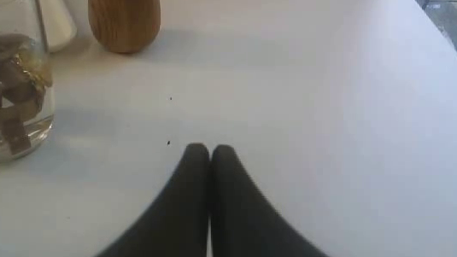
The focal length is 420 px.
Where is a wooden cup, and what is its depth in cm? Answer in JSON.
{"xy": [124, 8], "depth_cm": 41.9}
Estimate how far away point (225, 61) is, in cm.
46.1
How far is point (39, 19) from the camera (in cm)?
29.9
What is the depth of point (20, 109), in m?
0.306
